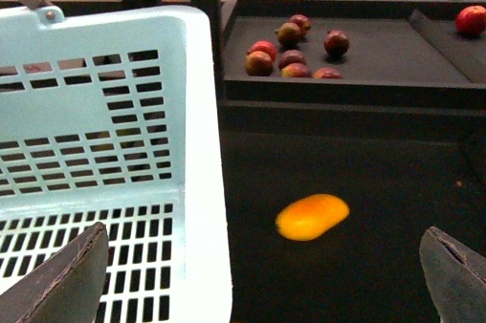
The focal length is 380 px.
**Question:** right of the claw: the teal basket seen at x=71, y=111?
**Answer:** no

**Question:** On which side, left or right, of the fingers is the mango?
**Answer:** right

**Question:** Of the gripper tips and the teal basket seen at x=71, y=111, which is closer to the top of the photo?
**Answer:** the teal basket seen at x=71, y=111

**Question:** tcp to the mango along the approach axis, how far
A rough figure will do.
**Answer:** 342 mm

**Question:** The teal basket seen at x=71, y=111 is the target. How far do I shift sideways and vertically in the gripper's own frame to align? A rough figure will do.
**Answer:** left: 154 mm, down: 68 mm

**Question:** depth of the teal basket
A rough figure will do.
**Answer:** 341 mm

